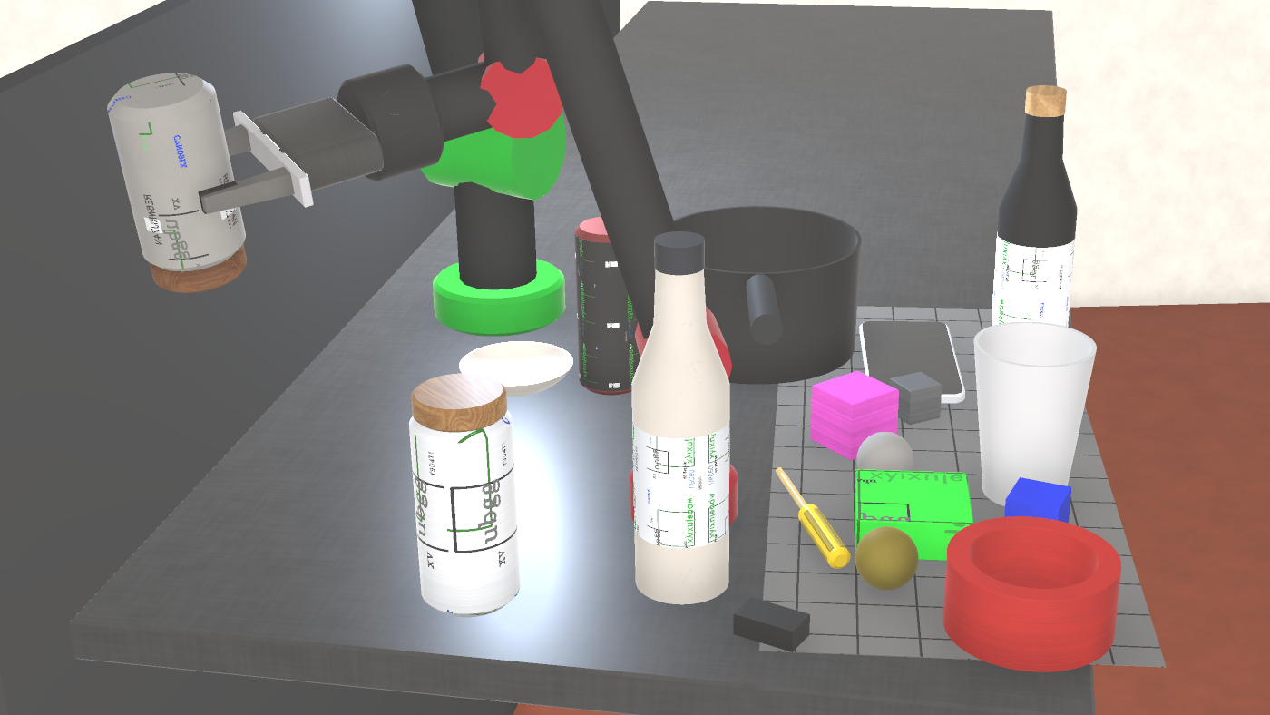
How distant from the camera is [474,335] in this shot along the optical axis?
60.66 inches

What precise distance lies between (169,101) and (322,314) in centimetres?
60.5

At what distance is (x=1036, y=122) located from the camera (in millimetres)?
1359

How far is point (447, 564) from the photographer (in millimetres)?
1092

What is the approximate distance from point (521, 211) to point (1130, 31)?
237.9cm

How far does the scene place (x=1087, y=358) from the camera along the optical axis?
118.5 centimetres

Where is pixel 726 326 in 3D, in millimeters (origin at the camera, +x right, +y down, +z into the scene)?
(72, -25, 1417)

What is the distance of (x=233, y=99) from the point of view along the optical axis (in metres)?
1.43

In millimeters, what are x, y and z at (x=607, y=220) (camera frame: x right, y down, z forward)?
(-17, -87, 1129)

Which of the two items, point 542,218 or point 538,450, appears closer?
point 538,450

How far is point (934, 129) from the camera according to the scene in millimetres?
2111

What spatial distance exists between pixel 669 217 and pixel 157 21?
1.393ft

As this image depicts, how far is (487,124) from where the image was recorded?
117.1 centimetres

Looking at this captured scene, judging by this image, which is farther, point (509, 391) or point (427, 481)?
point (509, 391)

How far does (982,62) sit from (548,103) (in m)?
1.37

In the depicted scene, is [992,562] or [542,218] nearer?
[992,562]

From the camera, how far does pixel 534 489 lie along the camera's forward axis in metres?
1.27
